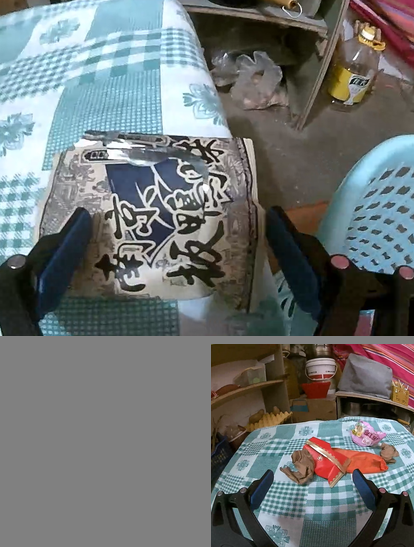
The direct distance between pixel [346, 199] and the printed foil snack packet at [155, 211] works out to 9.0 cm.
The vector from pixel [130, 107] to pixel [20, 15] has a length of 25.4 cm.
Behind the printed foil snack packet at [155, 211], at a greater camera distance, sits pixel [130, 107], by 5.4 cm.
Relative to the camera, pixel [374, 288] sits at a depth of 6.4 cm.
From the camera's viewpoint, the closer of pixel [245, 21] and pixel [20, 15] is pixel [20, 15].
